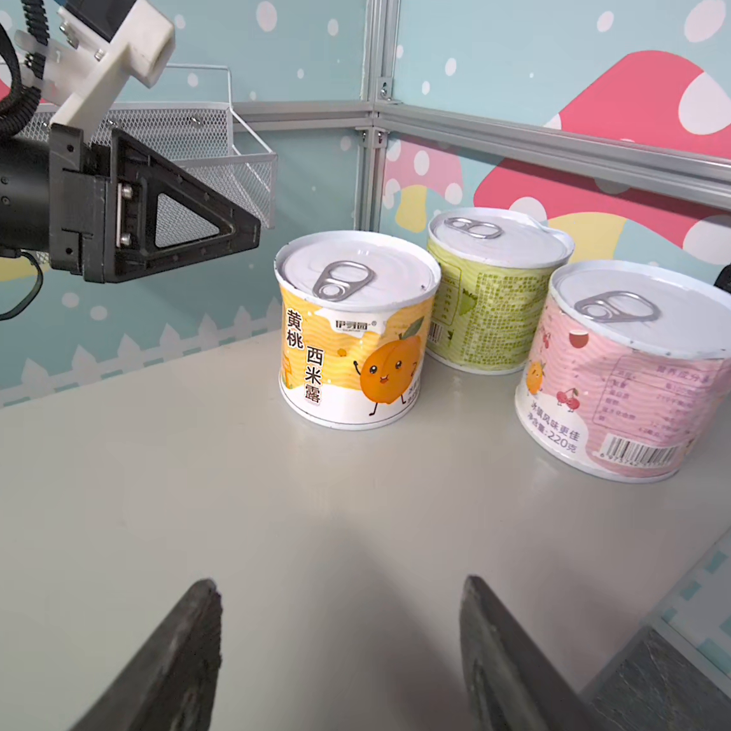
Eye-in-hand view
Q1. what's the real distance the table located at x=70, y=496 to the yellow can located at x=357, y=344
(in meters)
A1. 0.124 meters

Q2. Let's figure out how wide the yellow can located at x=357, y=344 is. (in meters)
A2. 0.062 meters

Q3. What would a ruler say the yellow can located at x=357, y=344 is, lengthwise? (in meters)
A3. 0.093 meters

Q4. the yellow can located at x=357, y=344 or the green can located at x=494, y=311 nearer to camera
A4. the yellow can

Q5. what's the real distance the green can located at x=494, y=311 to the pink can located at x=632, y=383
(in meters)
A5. 0.070 meters

